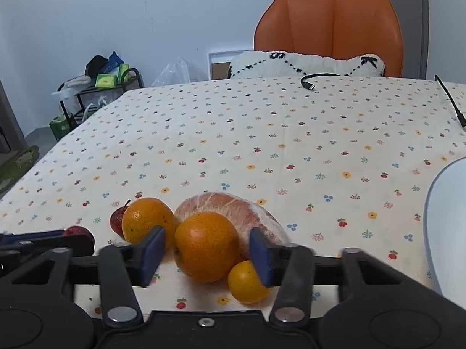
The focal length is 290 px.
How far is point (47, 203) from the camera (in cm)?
27.3
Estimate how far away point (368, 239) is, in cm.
16.9
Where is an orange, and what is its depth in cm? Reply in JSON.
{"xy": [205, 238], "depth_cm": 15.5}
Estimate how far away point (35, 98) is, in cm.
224.8
